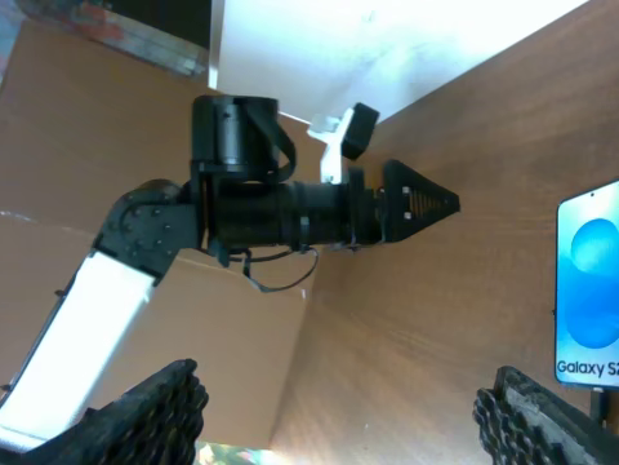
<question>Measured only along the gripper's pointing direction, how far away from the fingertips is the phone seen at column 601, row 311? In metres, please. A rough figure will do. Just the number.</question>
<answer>0.19</answer>
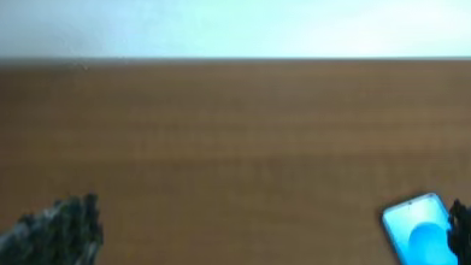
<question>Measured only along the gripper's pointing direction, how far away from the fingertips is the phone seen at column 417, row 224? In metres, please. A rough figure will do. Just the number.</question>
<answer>0.25</answer>
